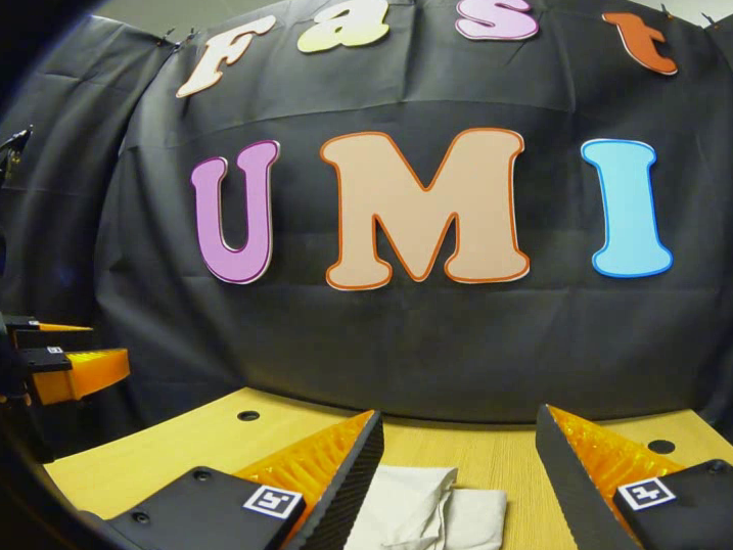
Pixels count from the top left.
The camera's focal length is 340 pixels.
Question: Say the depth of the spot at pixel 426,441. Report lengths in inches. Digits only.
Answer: 22.2

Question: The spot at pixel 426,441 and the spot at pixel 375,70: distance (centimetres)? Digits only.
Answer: 86.8

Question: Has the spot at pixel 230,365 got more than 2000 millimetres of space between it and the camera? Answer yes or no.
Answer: No

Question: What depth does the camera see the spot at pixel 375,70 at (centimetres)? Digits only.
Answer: 57.0

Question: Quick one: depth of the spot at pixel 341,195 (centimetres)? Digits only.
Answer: 57.1

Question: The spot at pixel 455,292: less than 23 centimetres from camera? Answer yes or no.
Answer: No

